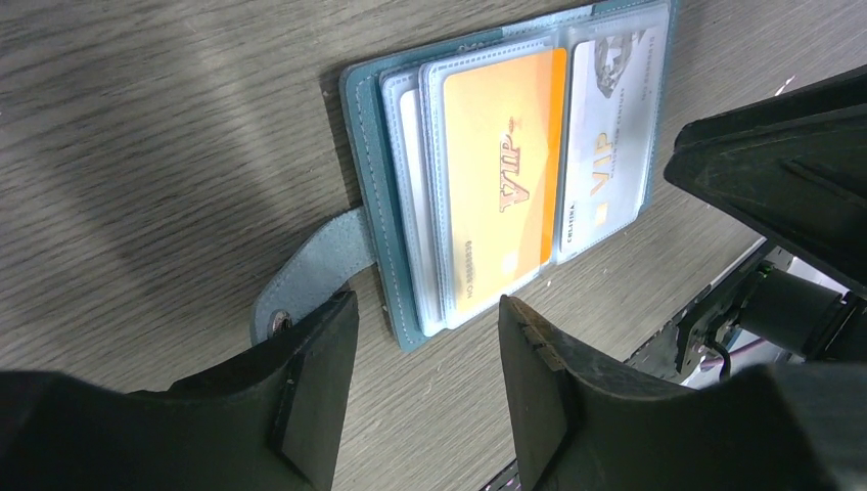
Prompt: How far do I shift left or right to line up with the card holder at (x=396, y=97)?
Response: 7 mm to the left

Prompt: How far forward along the tool axis does the card holder at (x=396, y=97) sit relative to the gripper's fingertips?
Response: 25 mm

